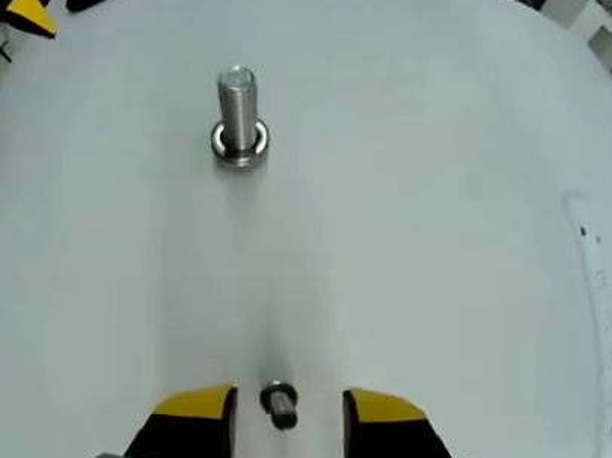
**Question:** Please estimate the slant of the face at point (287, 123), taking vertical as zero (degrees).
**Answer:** Approximately 90 degrees.

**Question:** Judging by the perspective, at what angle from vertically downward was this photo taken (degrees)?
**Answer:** Approximately 22 degrees.

